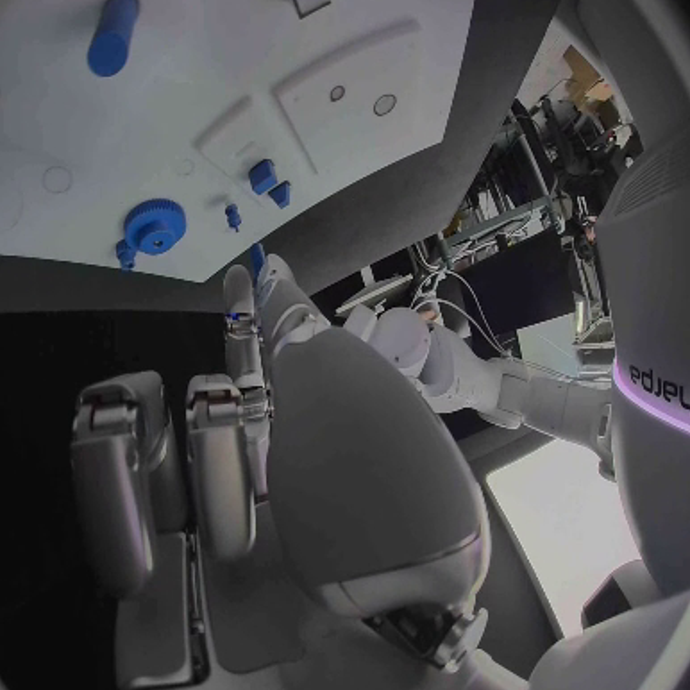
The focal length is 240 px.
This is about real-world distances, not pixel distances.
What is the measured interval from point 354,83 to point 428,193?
0.31m

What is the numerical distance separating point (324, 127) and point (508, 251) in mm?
1389

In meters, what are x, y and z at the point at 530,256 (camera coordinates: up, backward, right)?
(0.387, -1.075, 1.022)

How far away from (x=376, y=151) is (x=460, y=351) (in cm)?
25.5

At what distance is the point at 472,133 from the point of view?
0.26 metres

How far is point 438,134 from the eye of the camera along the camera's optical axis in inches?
9.67

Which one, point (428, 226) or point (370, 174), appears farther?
point (428, 226)

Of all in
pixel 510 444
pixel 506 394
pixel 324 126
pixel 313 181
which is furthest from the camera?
pixel 510 444

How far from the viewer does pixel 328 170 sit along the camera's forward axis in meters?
0.24

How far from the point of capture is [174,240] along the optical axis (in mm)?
185

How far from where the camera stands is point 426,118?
0.21 metres

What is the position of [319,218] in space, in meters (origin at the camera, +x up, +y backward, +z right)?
(0.154, -0.344, -0.037)

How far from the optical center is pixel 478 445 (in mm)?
2459

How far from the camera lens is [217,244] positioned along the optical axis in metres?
0.27

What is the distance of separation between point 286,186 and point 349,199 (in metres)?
0.13

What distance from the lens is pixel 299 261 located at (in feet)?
1.53

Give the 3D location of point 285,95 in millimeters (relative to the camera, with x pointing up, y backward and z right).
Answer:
(144, -132, -39)

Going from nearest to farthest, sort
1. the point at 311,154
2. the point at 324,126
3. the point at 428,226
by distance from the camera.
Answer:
the point at 324,126 → the point at 311,154 → the point at 428,226

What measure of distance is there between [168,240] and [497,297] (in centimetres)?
151.8

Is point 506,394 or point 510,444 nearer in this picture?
point 506,394

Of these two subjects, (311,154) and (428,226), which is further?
(428,226)

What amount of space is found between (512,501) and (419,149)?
8.257 feet

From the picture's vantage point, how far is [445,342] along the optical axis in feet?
1.12
